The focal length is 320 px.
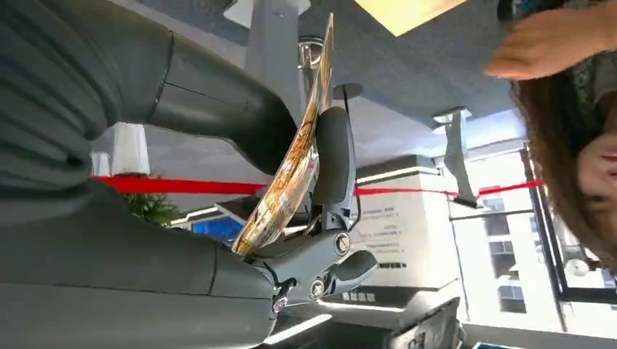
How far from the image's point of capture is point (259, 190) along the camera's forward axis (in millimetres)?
1328

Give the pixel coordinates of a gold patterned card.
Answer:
(295, 171)
